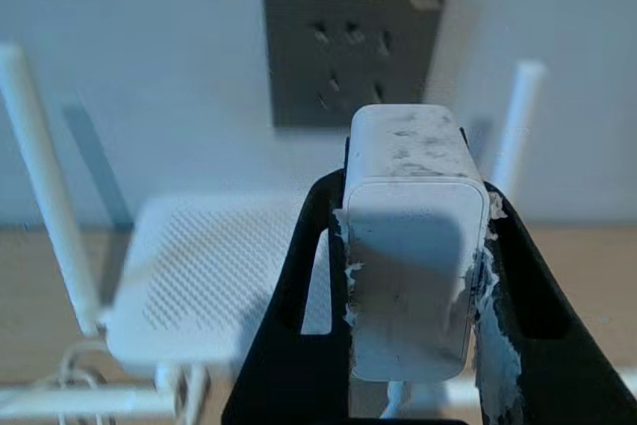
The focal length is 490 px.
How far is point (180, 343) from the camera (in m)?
0.282
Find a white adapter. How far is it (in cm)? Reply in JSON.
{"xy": [414, 273], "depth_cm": 10.7}
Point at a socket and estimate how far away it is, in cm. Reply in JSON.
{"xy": [352, 52], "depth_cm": 26.1}
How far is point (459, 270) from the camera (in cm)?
10.7
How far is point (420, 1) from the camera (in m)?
0.241
